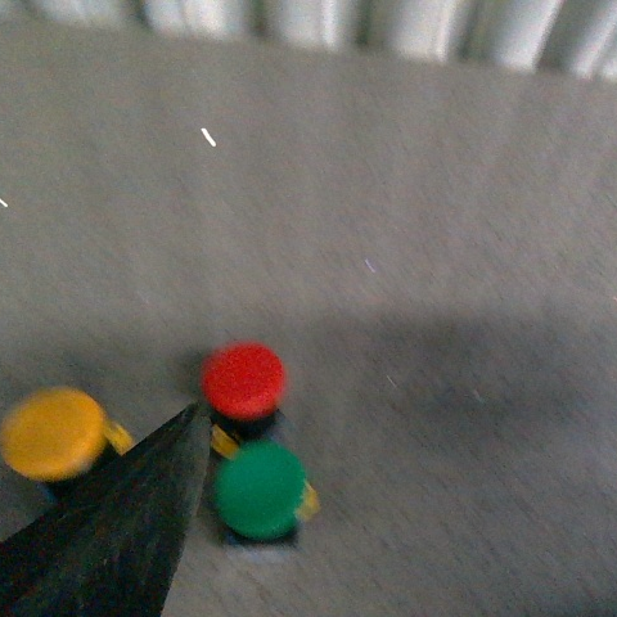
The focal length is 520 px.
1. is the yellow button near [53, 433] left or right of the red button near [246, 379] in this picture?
left
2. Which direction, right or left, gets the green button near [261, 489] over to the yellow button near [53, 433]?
left
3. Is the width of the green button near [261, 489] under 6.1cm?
Yes
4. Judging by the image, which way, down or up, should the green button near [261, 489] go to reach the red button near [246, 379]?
up
